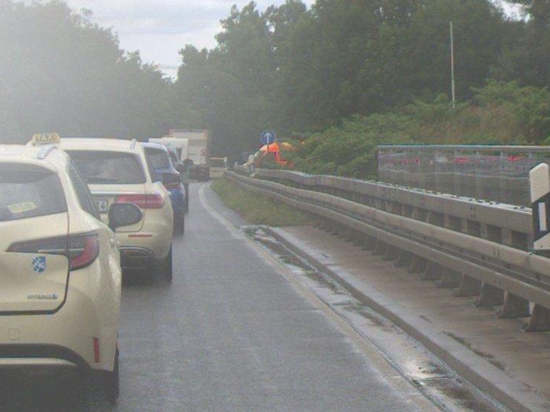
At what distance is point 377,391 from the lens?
15.7 m

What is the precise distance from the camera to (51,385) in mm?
13285

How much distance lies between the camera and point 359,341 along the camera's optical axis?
61.6ft

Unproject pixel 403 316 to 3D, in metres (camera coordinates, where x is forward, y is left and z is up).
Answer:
(21.40, -1.06, -0.91)

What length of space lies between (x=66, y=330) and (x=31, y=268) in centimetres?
36

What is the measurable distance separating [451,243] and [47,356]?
10.7m

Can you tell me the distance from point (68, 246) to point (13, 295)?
1.27 feet

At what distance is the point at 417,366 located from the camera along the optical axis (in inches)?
661

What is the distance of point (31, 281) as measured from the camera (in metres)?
13.0

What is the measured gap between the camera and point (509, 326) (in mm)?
19114

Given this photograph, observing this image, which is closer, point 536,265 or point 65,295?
point 65,295

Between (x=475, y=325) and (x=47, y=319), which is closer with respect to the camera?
(x=47, y=319)

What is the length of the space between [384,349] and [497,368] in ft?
6.62

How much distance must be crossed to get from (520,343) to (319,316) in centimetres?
380

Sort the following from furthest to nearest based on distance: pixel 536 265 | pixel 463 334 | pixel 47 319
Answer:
1. pixel 463 334
2. pixel 536 265
3. pixel 47 319

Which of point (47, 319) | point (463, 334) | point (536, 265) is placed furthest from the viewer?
point (463, 334)

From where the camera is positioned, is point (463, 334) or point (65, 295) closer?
point (65, 295)

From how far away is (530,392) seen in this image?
14401 millimetres

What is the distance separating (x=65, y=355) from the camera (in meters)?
13.0

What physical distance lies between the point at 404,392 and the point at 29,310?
320cm

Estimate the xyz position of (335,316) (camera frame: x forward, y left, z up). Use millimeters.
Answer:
(21309, -501, -901)

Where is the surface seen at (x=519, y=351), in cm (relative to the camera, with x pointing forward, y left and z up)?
(1708, -161, -95)

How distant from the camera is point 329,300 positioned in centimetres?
2391
